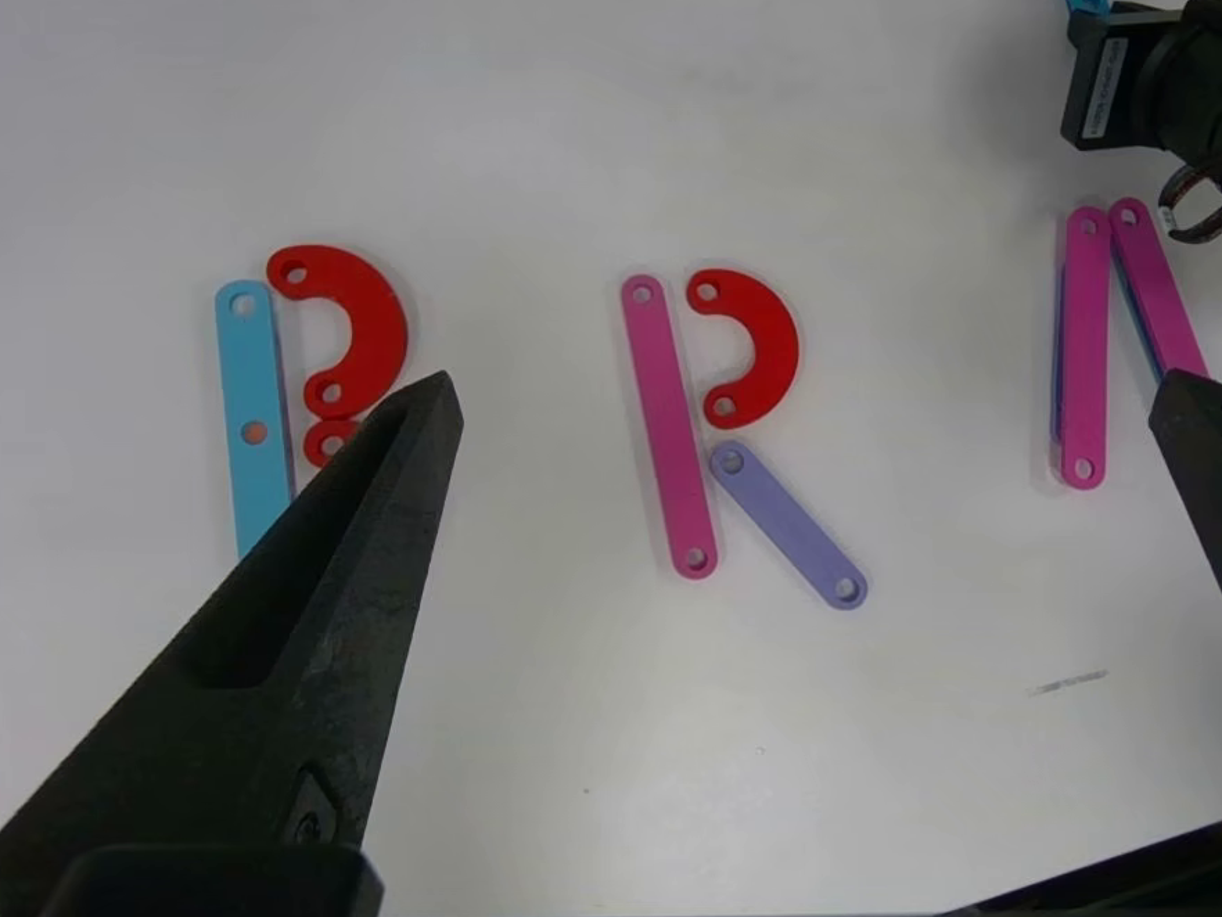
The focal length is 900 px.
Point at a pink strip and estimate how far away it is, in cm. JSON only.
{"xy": [640, 294], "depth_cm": 38.1}
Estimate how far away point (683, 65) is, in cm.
40.3
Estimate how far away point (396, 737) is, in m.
0.340
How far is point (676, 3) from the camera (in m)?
0.408
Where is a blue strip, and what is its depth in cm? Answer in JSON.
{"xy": [259, 449], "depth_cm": 33.8}
